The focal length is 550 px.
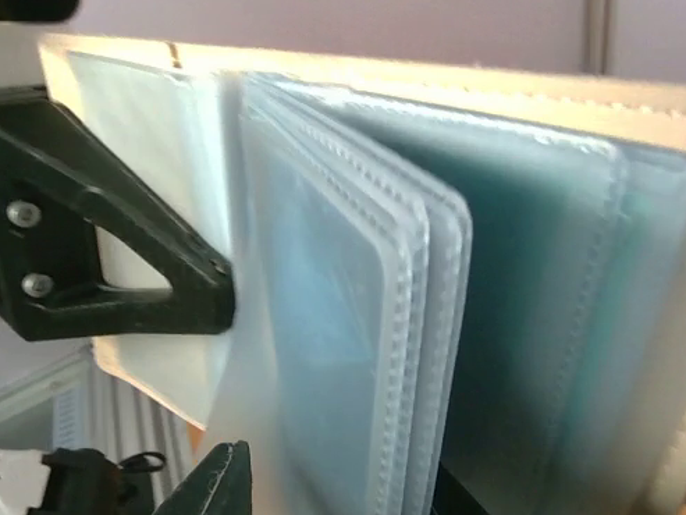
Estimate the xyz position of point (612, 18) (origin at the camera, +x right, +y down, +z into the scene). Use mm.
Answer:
(339, -300, 711)

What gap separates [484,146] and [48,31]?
0.128 meters

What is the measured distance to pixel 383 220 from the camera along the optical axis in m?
0.062

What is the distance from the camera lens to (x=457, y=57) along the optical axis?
679 millimetres

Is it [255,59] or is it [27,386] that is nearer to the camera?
[255,59]

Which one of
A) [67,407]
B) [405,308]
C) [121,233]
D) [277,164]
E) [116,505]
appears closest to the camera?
[405,308]

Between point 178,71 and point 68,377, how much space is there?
0.716m

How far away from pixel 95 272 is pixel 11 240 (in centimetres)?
2.3

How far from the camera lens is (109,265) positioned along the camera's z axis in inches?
5.94

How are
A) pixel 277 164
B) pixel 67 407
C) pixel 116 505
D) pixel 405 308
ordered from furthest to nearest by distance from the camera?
pixel 67 407, pixel 116 505, pixel 277 164, pixel 405 308

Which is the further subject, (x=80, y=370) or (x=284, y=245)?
(x=80, y=370)

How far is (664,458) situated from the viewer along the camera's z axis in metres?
0.075

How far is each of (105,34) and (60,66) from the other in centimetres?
44.8

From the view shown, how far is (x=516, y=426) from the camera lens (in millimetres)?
84

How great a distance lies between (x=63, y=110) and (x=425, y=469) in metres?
0.125

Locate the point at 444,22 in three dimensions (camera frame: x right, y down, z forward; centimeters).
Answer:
(11.7, -27.1, 64.7)

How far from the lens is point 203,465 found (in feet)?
0.262

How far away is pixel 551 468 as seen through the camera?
0.082 meters

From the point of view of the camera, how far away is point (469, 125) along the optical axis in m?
0.075

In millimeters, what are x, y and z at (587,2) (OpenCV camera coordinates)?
(304, -317, 702)

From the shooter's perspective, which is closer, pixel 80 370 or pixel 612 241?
pixel 612 241

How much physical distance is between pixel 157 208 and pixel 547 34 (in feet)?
2.327

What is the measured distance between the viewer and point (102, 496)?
0.442 meters
